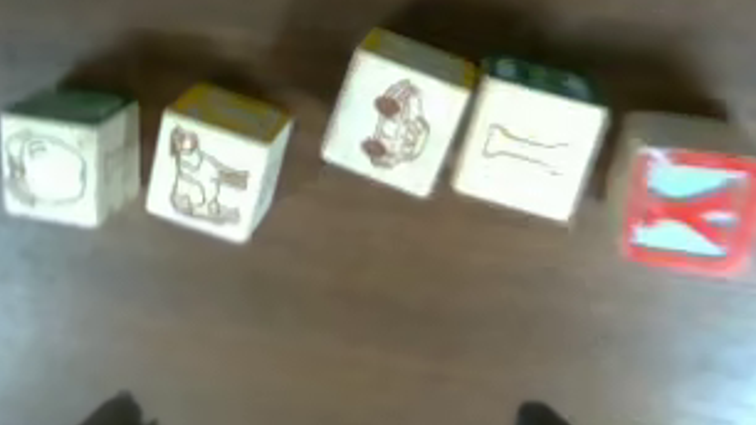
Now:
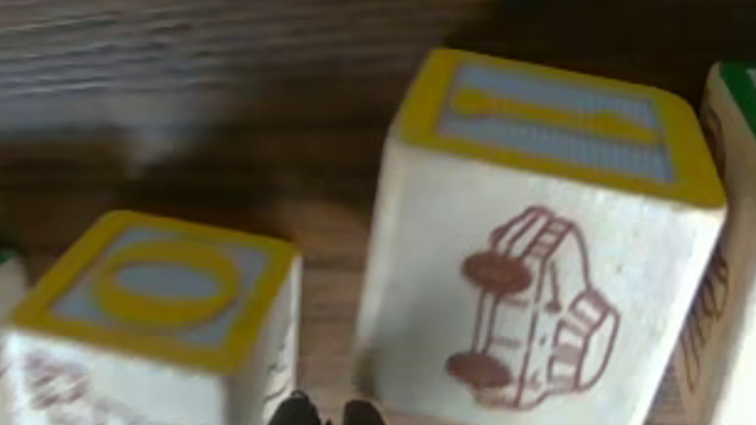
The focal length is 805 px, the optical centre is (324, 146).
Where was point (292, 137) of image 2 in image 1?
[300, 58]
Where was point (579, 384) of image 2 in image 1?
[412, 156]
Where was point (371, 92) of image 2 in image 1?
[342, 42]
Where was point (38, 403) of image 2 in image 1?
[172, 152]
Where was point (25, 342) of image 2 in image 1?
[173, 120]
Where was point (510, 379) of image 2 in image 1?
[385, 153]
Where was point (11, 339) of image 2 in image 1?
[166, 119]
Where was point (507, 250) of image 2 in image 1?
[391, 96]
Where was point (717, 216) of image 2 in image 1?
[467, 93]
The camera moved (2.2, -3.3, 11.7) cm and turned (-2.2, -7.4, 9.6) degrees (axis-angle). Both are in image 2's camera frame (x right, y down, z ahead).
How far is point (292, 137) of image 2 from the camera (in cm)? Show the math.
Match in image 1: (300, 58)
Lens distortion: small
Without the rotation = (300, 58) rotated by (2.2, 7.4, -9.6) degrees = (387, 23)
Parallax in y = 23 - 137 = -114 px
Pixels from centre = 23 - 146 = -123 px
Depth = (focal length * move down - pixels from centre * move ahead) / parallax = (805 * (-3.3) - (-123) * 11.7) / (-114) = (-2656.5 - (-1439.1)) / (-114) = -1217.4 / (-114) = 10.7 cm
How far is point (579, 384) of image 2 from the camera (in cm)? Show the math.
Match in image 1: (412, 156)
Lens distortion: small
Without the rotation = (412, 156) rotated by (2.2, 7.4, -9.6) degrees = (517, 101)
Parallax in y = 101 - 384 = -283 px
Pixels from centre = 101 - 146 = -45 px
Depth = (focal length * move down - pixels from centre * move ahead) / parallax = (805 * (-3.3) - (-45) * 11.7) / (-283) = (-2656.5 - (-526.5)) / (-283) = -2130 / (-283) = 7.5 cm
